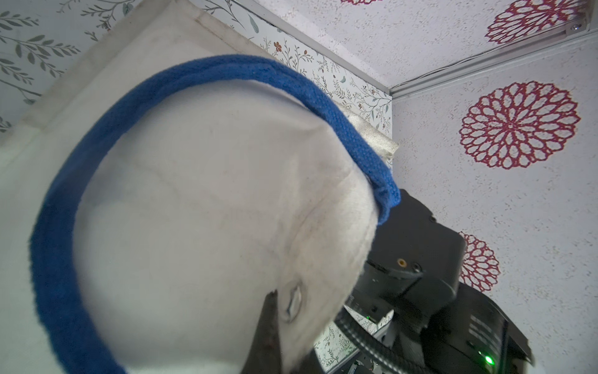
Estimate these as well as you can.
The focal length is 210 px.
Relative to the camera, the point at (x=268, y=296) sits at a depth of 8.6 cm.
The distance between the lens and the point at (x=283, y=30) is 42.3 cm.
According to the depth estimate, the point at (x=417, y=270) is 11.3 cm from the camera.
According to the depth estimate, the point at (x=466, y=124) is 61.9 cm from the camera.
